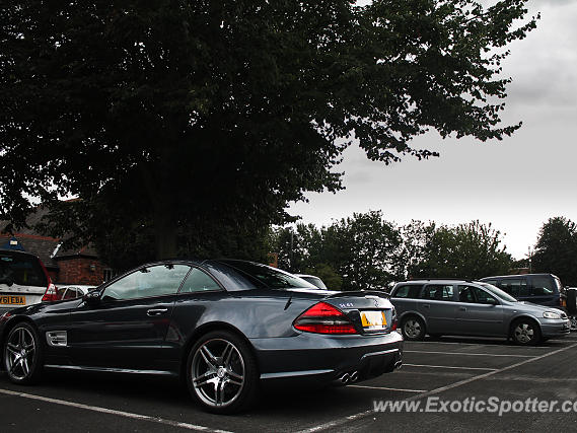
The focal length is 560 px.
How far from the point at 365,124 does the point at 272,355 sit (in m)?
10.2

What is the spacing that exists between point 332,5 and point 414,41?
216 centimetres

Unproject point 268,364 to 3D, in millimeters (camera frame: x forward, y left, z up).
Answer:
(4923, 177, -1292)

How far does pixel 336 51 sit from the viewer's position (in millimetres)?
13751

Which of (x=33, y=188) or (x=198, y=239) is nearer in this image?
(x=33, y=188)

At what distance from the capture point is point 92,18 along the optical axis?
1214cm

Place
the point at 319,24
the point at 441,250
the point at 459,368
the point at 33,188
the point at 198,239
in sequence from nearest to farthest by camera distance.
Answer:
1. the point at 459,368
2. the point at 319,24
3. the point at 33,188
4. the point at 198,239
5. the point at 441,250

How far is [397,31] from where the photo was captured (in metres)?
13.3

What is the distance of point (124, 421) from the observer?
483cm

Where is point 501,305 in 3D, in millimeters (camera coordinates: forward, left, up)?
(14154, -5356, -2245)

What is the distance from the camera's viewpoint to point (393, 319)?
19.3 ft

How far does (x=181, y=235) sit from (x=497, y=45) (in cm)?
1685

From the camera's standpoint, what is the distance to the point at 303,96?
42.2 feet

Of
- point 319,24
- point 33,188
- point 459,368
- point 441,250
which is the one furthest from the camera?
point 441,250

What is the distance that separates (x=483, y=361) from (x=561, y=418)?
16.6 ft

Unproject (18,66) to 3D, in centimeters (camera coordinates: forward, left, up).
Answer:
(1185, 565, 314)

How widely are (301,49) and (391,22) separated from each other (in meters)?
2.25

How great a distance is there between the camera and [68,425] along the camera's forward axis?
4687 mm

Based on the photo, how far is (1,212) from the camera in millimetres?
16930

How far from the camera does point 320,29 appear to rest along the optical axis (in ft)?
46.0

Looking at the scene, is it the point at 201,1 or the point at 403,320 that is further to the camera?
the point at 403,320

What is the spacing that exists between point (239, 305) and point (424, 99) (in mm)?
10097

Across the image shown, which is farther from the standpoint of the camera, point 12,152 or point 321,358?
point 12,152
